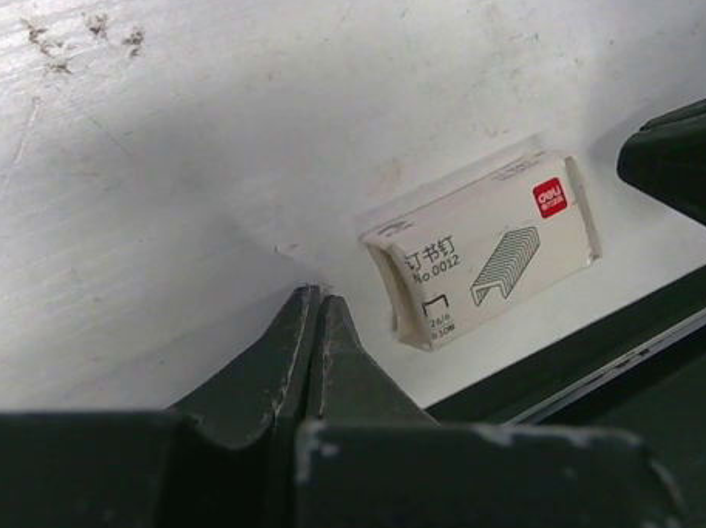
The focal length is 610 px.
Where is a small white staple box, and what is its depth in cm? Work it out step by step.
Location: (461, 260)
Edges: (389, 296), (585, 201)
Size in pixels = √((585 − 389)² + (296 − 201)²) = 218 px
True size ≈ 5.6 cm
Distance from the camera = focal length × true size ÷ size in pixels = 610 × 5.6 ÷ 218 = 15.7 cm
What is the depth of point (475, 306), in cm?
14.8
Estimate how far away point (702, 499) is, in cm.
22.0
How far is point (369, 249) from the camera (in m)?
0.15
